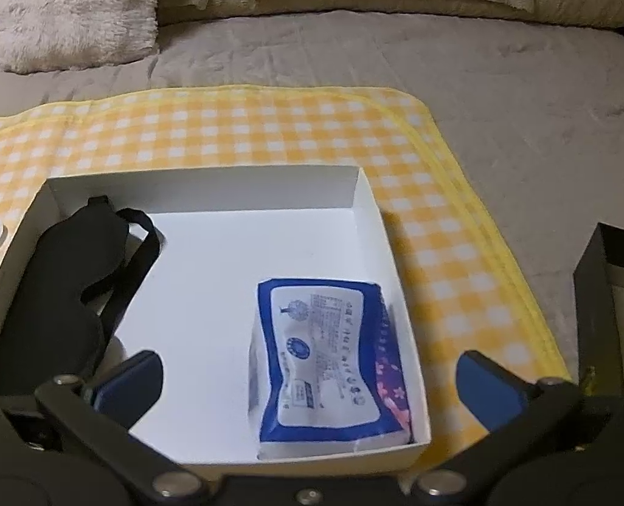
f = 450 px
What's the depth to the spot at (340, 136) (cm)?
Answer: 54.8
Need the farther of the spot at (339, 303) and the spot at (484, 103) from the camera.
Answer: spot at (484, 103)
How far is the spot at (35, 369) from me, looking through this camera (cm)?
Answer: 27.9
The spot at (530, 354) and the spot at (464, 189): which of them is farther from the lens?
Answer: spot at (464, 189)
